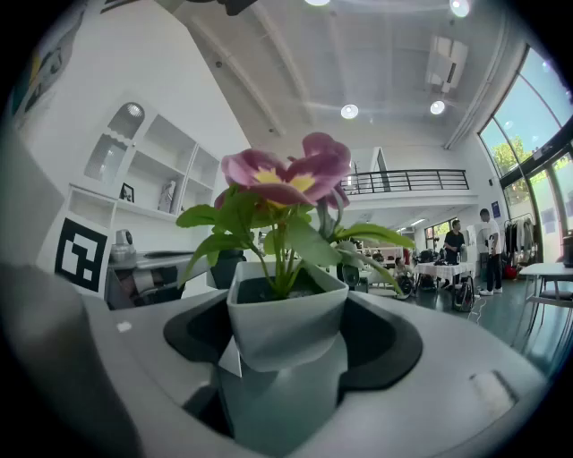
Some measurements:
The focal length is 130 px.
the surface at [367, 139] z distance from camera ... 4.0 m.
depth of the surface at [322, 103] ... 3.3 m.
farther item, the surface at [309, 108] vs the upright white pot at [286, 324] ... The surface at [309, 108].
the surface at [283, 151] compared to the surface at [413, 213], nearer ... The surface at [413, 213].
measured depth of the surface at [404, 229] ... 4.6 m.
